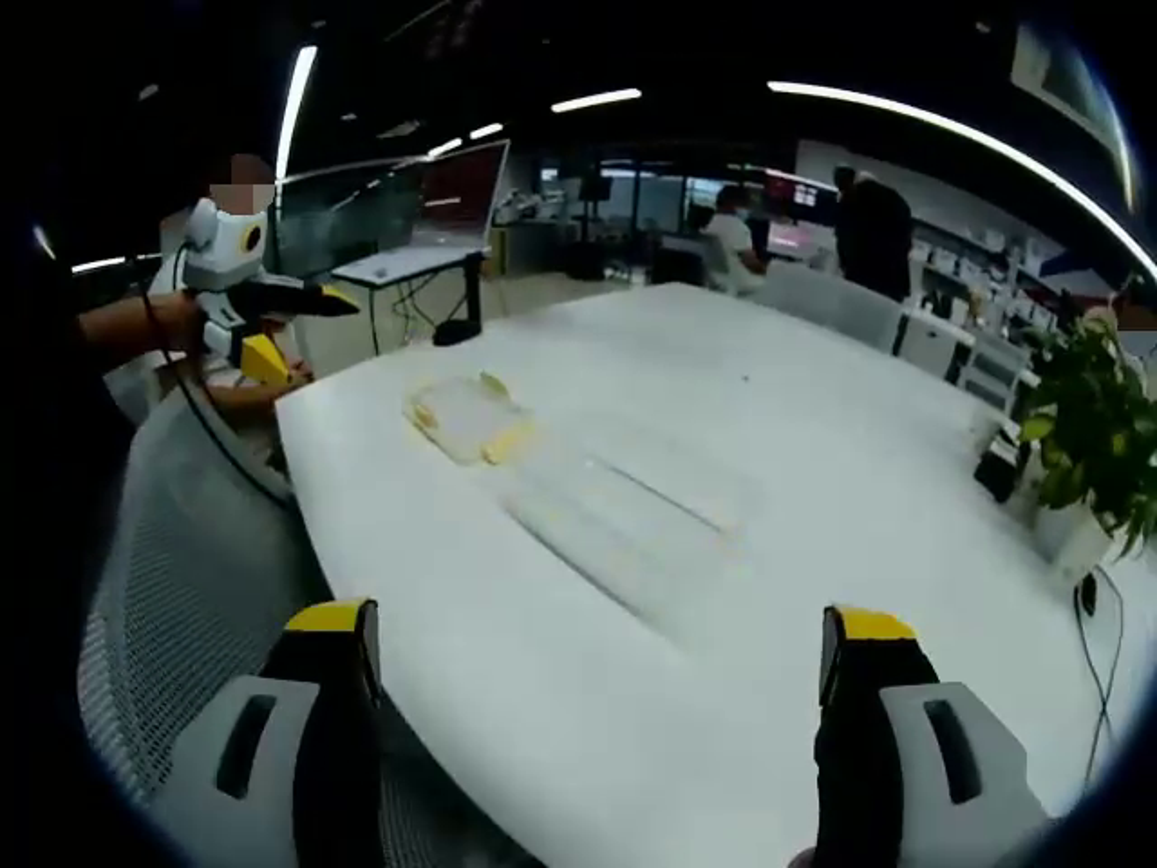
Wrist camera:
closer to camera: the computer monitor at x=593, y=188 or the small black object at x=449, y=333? the small black object
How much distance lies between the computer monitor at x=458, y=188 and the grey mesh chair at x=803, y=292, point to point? roughly 98.5 cm
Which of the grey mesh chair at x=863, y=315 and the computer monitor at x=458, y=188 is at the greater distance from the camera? the grey mesh chair
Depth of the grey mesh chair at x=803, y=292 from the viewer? roughly 96.7 cm
